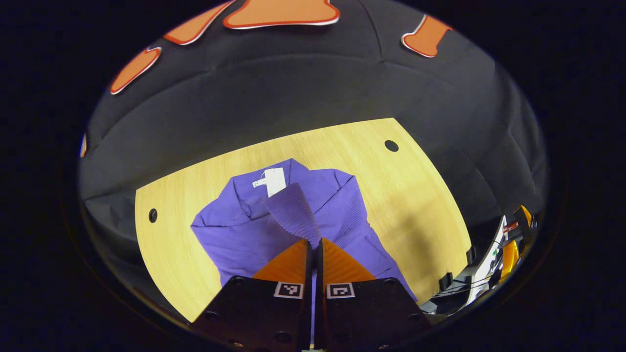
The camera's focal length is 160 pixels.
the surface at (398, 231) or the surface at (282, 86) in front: The surface at (282, 86)
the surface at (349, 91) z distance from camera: 0.352 meters
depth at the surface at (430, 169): 0.454 meters
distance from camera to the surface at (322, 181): 0.398 meters
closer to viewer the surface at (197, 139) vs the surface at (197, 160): The surface at (197, 139)
